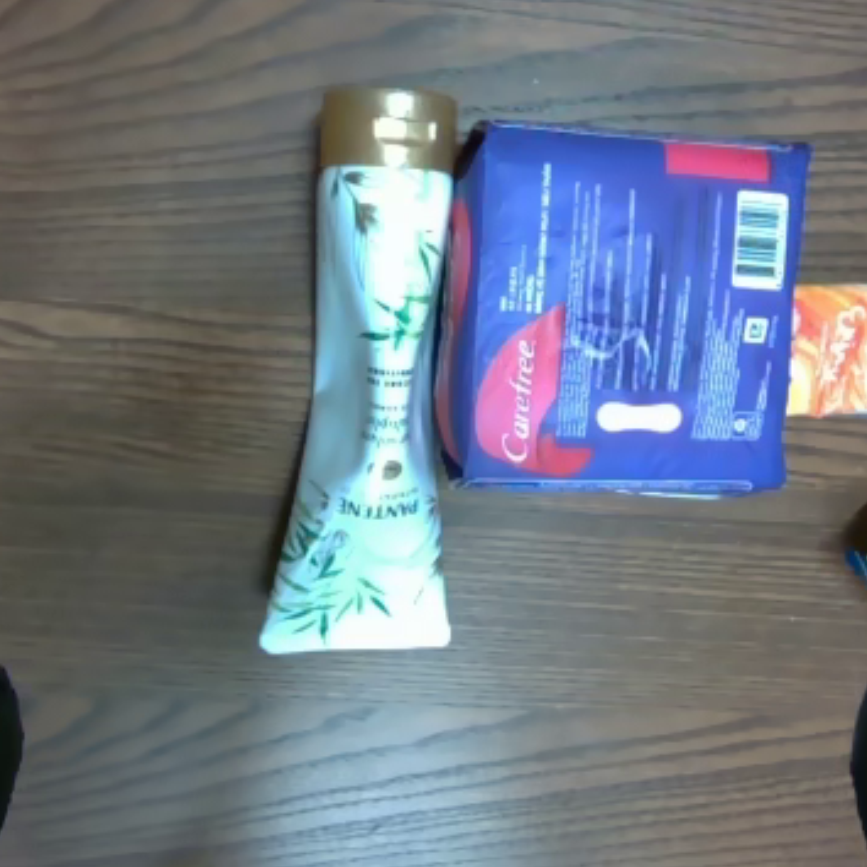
Which side of the blue pack is the white tube on in the image, left or right?
Answer:
Left.
Does a 45cm forward stroke of the gripper carry the fingertips past the blue pack? Reply YES or NO.
Answer:
YES.
